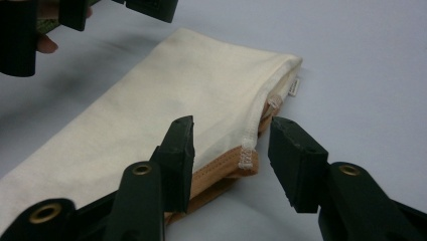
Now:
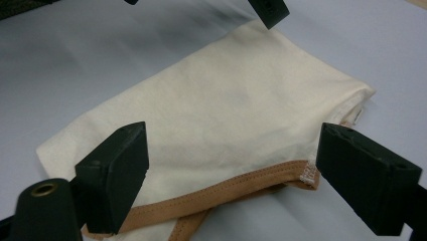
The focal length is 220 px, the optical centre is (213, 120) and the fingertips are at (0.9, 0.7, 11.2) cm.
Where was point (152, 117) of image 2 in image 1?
[83, 154]
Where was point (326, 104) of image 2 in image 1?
[258, 85]
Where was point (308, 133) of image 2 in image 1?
[242, 118]
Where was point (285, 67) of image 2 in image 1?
[213, 64]
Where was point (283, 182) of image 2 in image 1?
[224, 176]
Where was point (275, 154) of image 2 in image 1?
[209, 150]
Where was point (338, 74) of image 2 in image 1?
[264, 54]
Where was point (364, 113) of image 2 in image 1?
[301, 83]
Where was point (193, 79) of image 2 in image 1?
[123, 104]
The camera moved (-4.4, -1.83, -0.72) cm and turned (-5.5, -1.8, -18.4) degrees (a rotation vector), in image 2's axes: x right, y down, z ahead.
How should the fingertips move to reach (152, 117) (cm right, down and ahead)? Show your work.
Same point in image 1: (83, 154)
Lens distortion: small
Without the rotation = (83, 154) rotated by (5.5, 1.8, 18.4) degrees = (92, 92)
Shift in x = 92 − 152 = -60 px
Pixels from centre = 92 − 213 = -121 px
Depth = (focal length × move right − pixels from centre × move ahead) ÷ shift = (220 × (-4.4) − (-121) × (-0.72)) ÷ (-60) = (-968 − 87.12) ÷ (-60) = -1055.12 ÷ (-60) = 17.6 cm
Right of the camera = (x − centre x) × depth ÷ focal length = (152 − 213) × 17.6 ÷ 220 = -4.9 cm
Down from the camera = (y − centre y) × depth ÷ focal length = (117 − 120) × 17.6 ÷ 220 = -0.2 cm
Offset = (right, down, depth) − fingertips = (-4.9, -0.2, 17.6) − (0.9, 0.7, 11.2) = (-5.8, -0.9, 6.4) cm
Is that point where the fingertips would close? no
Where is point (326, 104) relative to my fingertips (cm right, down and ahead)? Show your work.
Same point in image 1: (258, 85)
Lens distortion: small
Without the rotation = (258, 85) rotated by (5.5, 1.8, 18.4) degrees = (278, 81)
Shift in x = 278 − 326 = -48 px
Pixels from centre = 278 − 213 = 65 px
Depth = (focal length × move right − pixels from centre × move ahead) ÷ shift = (220 × (-4.4) − 65 × (-0.72)) ÷ (-48) = (-968 − (-46.8)) ÷ (-48) = -921.2 ÷ (-48) = 19.2 cm
Right of the camera ≈ 10.0 cm
Down from the camera ≈ -1.3 cm
Offset = (right, down, depth) − fingertips = (10.0, -1.3, 19.2) − (0.9, 0.7, 11.2) = (9.1, -2.0, 8.0) cm
Is that point where the fingertips would close? no
